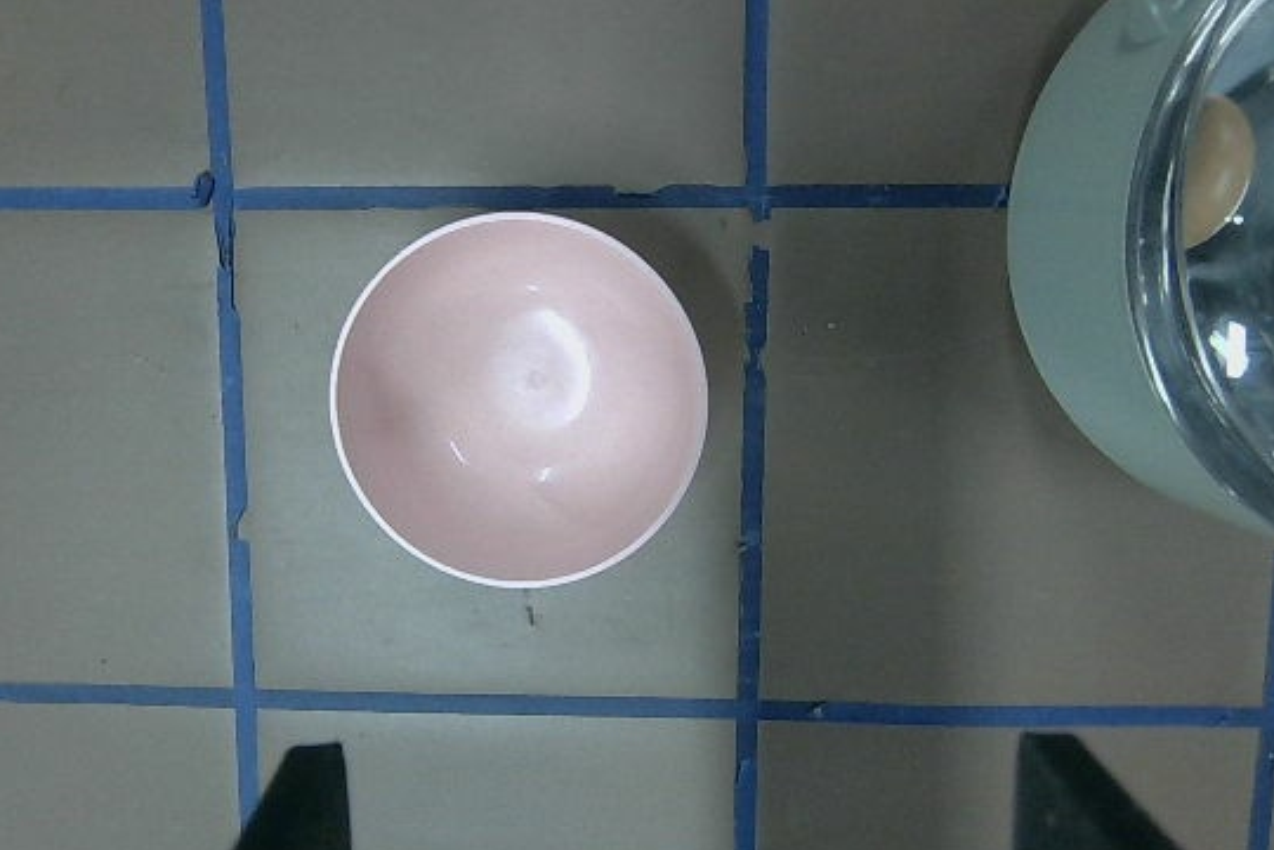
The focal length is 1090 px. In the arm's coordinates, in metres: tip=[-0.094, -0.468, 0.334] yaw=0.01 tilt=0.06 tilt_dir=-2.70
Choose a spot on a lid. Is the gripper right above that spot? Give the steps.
Lid: pixel (1235, 178)
Going straight down, the gripper lands at: (660, 420)
Offset right in the picture: about 0.209 m
Offset up in the picture: about 0.094 m
Picture right, in the arm's axes = (cos(yaw), sin(yaw)) = (cos(0.01), sin(0.01)) = (1.000, 0.010)
Picture up, in the arm's axes = (-sin(yaw), cos(yaw)) = (-0.010, 1.000)
Move = offset right * picture right + offset up * picture up = 0.209 * (1.000, 0.010) + 0.094 * (-0.010, 1.000) = (0.208, 0.096) m
New position = tip + move = (-0.094, -0.468) + (0.208, 0.096) = (0.114, -0.372) m
Distance to move = sqrt(0.208^2 + 0.096^2) = 0.229 m
Lined up (within 0.02 m)? 0.229 >= 0.02, so no
